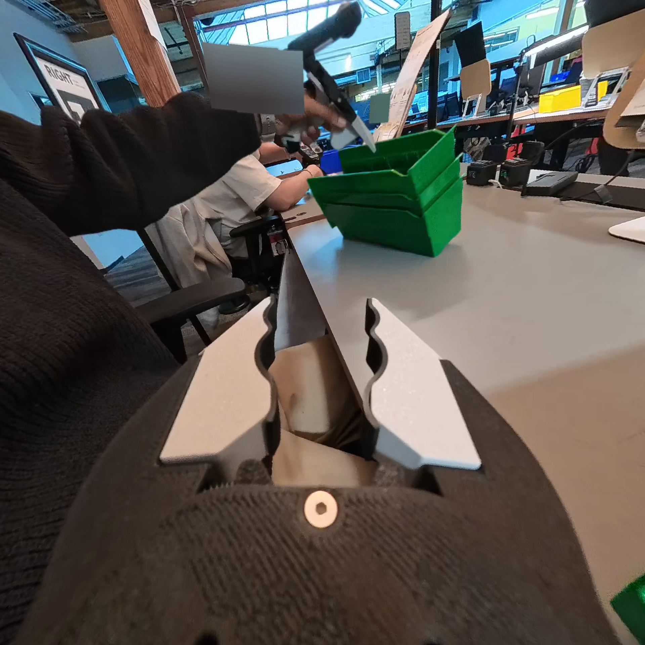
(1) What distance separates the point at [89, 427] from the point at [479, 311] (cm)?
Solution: 41.8 cm
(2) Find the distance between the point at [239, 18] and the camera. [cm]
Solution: 499.1 cm
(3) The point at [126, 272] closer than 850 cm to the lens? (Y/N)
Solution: Y
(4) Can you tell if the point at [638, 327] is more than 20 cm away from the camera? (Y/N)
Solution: Y
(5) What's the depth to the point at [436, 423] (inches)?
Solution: 2.8 in
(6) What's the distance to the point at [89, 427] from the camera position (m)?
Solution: 0.215 m
